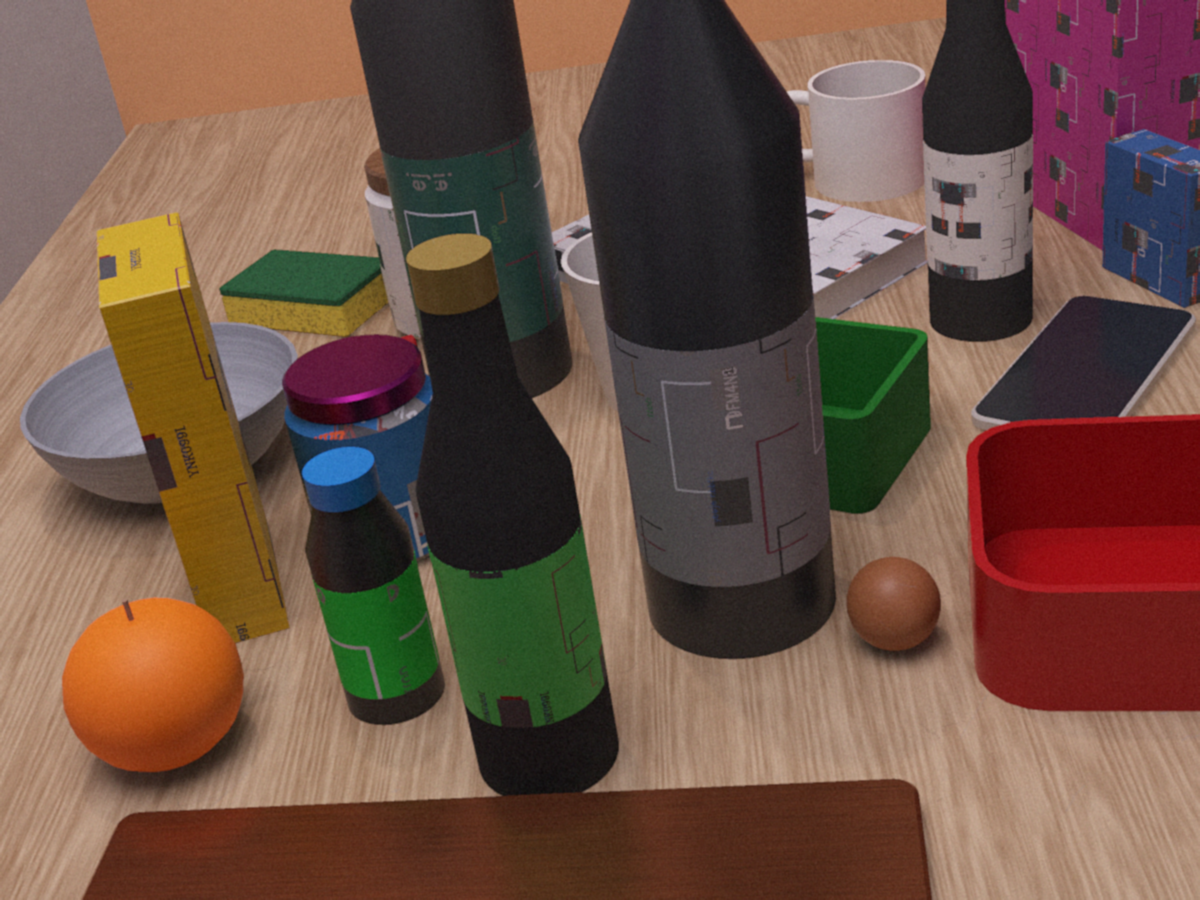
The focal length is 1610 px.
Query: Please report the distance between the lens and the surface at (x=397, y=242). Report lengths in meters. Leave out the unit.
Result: 0.997
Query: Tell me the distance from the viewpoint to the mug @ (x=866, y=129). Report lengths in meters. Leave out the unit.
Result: 1.107
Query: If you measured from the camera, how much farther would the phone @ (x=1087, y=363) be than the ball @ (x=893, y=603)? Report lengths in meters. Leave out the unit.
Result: 0.200
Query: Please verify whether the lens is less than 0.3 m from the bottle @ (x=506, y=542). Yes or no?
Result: No.
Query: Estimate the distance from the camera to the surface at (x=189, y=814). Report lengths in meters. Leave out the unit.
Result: 0.658
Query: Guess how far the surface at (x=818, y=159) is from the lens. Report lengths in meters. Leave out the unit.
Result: 1.145
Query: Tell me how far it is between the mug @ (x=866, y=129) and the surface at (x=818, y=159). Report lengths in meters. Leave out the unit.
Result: 0.049
